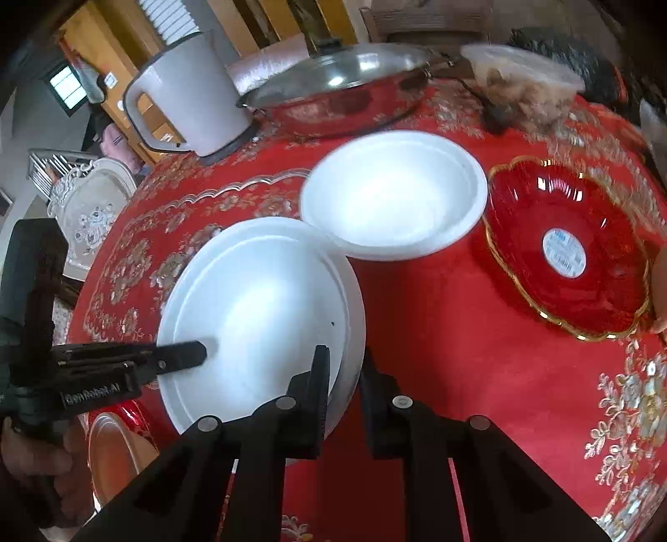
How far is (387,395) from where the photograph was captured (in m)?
0.086

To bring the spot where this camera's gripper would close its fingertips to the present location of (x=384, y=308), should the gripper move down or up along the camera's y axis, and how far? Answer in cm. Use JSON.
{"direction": "up", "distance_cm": 2.1}

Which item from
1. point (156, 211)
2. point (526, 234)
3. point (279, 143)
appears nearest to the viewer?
point (526, 234)

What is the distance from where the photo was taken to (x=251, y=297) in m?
0.187

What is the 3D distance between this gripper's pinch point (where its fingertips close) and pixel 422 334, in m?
0.059

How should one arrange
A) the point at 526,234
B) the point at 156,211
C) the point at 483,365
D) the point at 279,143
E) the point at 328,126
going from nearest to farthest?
the point at 483,365
the point at 526,234
the point at 328,126
the point at 279,143
the point at 156,211

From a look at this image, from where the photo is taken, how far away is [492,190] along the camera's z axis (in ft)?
0.523

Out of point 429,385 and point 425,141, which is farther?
point 425,141

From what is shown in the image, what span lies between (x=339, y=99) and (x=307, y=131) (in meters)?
0.078

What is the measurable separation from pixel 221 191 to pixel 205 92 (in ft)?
0.623

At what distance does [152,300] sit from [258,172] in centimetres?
21.9

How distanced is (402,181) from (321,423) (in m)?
0.196

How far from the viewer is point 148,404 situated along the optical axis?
194mm

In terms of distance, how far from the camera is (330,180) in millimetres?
196

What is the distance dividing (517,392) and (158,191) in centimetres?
67.7

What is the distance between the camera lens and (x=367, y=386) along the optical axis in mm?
90

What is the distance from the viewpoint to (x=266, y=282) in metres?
0.183

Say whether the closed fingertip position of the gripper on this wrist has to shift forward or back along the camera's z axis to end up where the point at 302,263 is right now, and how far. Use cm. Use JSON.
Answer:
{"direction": "forward", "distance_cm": 3.4}

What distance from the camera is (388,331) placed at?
0.165m

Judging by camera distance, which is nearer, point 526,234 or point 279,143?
point 526,234

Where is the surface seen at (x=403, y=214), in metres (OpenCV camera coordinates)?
(0.052, -0.058, 0.199)

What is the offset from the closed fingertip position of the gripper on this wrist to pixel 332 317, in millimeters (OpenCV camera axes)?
(-6, -17, 28)

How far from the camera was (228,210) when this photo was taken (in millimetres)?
288

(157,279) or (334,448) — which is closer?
(334,448)

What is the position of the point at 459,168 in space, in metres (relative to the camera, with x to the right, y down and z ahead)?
(0.088, -0.087, 0.160)

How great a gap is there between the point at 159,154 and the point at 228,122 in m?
1.049

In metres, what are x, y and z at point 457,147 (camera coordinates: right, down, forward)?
(0.090, -0.106, 0.160)
